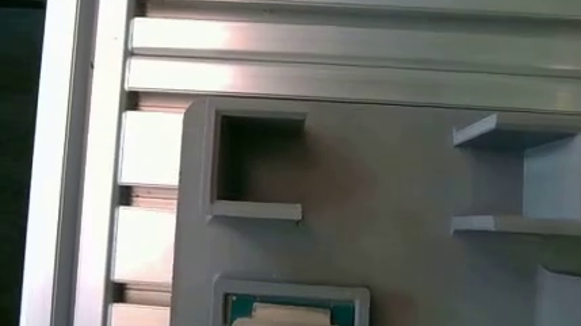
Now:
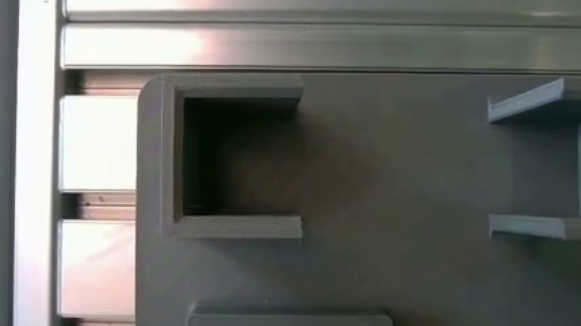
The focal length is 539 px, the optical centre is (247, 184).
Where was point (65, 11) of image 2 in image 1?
[131, 46]
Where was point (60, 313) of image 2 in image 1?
[113, 279]
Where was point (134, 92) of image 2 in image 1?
[181, 110]
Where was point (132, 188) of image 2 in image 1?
[174, 184]
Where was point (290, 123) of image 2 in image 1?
[299, 141]
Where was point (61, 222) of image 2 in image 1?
[118, 208]
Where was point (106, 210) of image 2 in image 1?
[151, 201]
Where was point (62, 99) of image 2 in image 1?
[125, 113]
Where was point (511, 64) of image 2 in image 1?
[474, 101]
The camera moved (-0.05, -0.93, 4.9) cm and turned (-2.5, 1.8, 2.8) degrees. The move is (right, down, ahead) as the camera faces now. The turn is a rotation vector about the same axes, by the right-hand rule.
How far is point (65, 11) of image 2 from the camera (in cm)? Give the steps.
Same point in image 1: (131, 46)
Lens distortion: small
Without the rotation = (131, 46) rotated by (2.5, -1.8, -2.8) degrees = (104, 26)
Disparity in x = 104 - 65 = 39 px
Pixels from centre = 104 - 247 = -143 px
Depth = (focal length × move right - pixels from centre × move ahead) / disparity = (539 × (-0.05) - (-143) × 4.9) / 39 = (-26.95 - (-700.7)) / 39 = 673.75 / 39 = 17.3 cm
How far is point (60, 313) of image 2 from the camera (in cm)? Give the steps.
Same point in image 1: (113, 279)
Lens distortion: small
Without the rotation = (113, 279) rotated by (2.5, -1.8, -2.8) degrees = (100, 262)
Disparity in y = 262 - 313 = -51 px
Pixels from centre = 262 - 184 = 78 px
Depth = (focal length × move down - pixels from centre × move ahead) / disparity = (539 × (-0.93) - 78 × 4.9) / (-51) = (-501.27 - 382.2) / (-51) = -883.47 / (-51) = 17.3 cm
